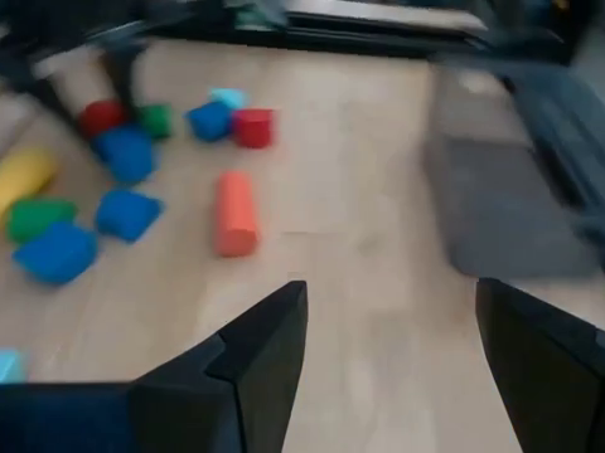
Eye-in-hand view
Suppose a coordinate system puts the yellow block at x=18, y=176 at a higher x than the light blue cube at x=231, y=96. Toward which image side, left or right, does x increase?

left

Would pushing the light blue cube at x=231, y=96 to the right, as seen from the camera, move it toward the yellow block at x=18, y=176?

no

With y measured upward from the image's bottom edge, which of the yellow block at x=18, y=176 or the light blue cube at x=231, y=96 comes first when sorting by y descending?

the light blue cube

